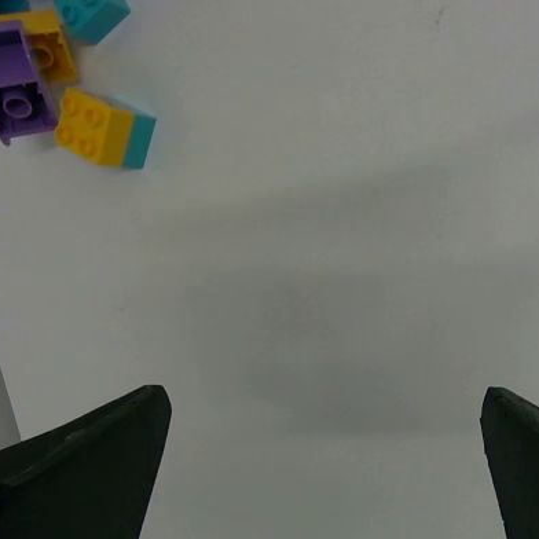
Q: If the gripper moves left in the camera's view, relative to the yellow lego at (94, 129) is it heading toward it or away from it?
A: Toward it
Q: Would pulling the yellow lego at (94, 129) to the right bring it closer to the centre of the photo?
A: Yes
